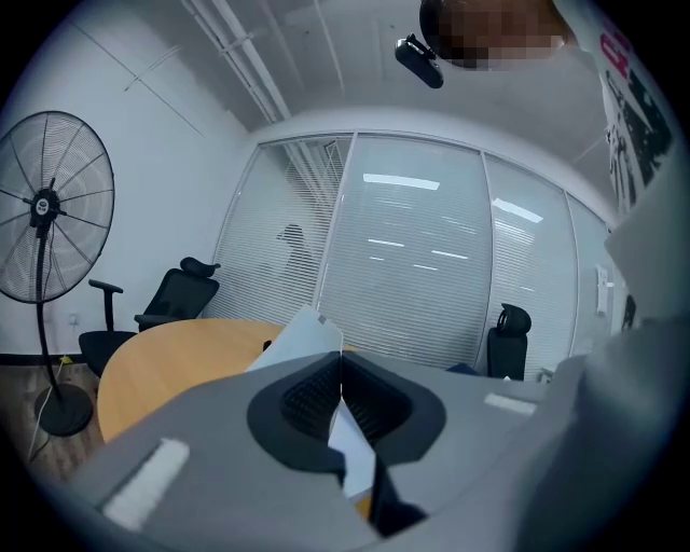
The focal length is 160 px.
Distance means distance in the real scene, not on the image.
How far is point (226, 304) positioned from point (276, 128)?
192.4 cm

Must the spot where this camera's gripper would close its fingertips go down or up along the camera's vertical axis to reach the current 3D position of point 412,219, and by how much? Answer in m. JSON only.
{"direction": "up", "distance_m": 0.403}

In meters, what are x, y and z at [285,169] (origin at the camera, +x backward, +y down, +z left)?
(-1.294, -0.937, 0.499)

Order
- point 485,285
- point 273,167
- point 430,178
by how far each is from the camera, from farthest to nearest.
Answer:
point 273,167
point 430,178
point 485,285

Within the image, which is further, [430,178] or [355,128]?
[355,128]

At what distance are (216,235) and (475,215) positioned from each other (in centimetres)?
216.6

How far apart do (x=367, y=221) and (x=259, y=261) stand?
2.827 feet

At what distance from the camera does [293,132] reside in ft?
4.377

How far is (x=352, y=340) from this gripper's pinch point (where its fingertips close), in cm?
93.0

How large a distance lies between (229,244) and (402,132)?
71.80 inches

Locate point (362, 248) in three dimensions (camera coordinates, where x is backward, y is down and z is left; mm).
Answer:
(-1031, -155, -146)

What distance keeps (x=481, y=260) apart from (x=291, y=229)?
133.5 cm

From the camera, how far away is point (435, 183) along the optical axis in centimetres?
98.5

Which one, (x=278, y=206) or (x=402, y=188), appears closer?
(x=402, y=188)

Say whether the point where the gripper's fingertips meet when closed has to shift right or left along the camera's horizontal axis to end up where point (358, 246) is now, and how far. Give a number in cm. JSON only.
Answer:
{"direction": "right", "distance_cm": 11.1}

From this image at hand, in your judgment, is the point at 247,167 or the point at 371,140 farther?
the point at 247,167

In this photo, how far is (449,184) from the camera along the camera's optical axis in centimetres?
96.2

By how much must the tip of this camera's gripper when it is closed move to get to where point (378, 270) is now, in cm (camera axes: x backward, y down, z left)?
(-88.0, -6.8, -23.4)

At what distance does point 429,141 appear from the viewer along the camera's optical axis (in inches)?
40.92

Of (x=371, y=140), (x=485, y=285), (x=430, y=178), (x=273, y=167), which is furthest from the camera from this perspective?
(x=273, y=167)

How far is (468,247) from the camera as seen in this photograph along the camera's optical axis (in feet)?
2.897

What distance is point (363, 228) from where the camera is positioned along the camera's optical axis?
41.29 inches

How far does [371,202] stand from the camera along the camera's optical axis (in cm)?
106.4

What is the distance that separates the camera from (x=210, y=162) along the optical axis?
1132 millimetres

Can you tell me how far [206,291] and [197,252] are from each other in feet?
1.721

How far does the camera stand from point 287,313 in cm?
107.0

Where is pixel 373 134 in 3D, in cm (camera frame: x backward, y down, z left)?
(-114.1, -120.1, -29.1)
